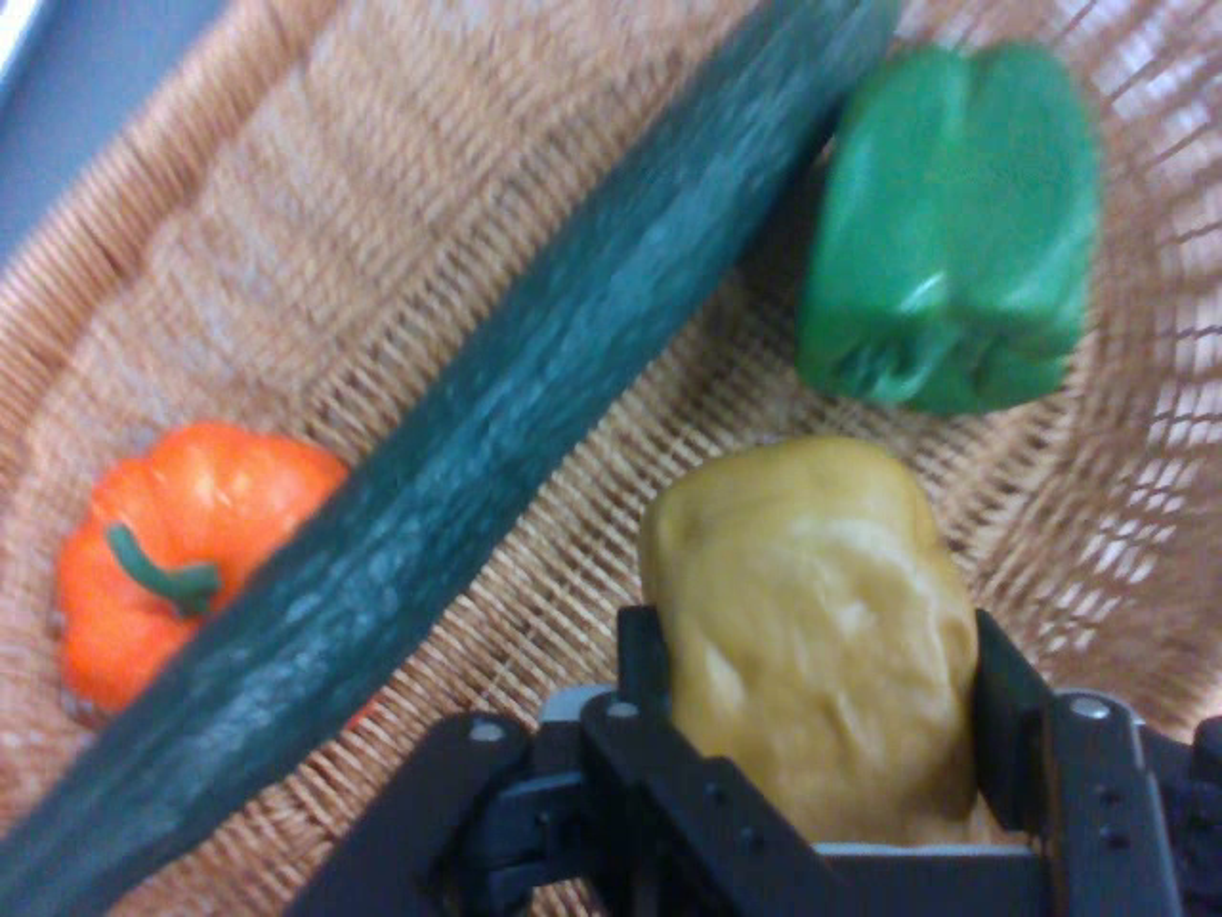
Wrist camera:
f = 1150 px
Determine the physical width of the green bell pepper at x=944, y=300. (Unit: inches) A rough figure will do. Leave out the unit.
2
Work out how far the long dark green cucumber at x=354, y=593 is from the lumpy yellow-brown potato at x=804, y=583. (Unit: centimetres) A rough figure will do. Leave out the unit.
10
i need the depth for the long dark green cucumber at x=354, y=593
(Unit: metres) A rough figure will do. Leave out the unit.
0.22
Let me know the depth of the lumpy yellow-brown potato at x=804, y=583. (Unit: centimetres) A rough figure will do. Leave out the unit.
16
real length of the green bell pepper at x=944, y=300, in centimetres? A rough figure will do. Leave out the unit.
8
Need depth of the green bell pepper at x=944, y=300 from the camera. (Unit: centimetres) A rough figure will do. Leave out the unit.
25
